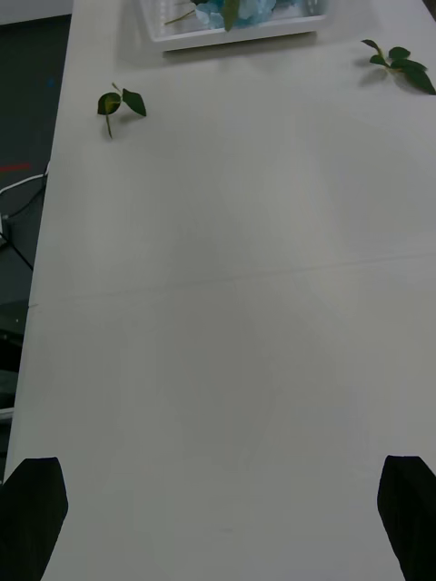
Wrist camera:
From the viewpoint of this photo, the blue flowers @ (240,11) is 654 mm away.
Out of the spot at (223,213) and the spot at (130,113), closest to the camera is the spot at (223,213).
The camera is separated from the spot at (233,146) by 581 mm.
The spot at (96,375) sits 441 mm from the camera.
The Euclidean distance from the spot at (233,146) to the blue flowers @ (240,11) measures 293 mm.
The distance from the camera to the spot at (126,271) is 499 mm.
Looking at the spot at (226,132) and the spot at (346,203), the camera sits closer to the spot at (346,203).
